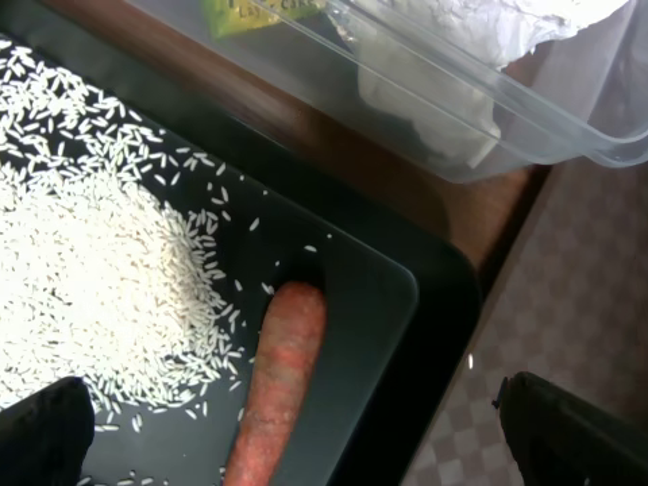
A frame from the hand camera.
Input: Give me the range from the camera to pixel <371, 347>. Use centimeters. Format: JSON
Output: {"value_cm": 22.1}
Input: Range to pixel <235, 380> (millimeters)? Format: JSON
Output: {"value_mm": 203}
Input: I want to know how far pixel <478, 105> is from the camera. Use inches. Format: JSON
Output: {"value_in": 6.5}
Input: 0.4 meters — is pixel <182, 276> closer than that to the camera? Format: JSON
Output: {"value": true}
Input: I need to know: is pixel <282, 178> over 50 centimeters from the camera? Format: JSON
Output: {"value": false}
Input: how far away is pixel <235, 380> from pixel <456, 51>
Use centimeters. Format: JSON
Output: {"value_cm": 16.2}
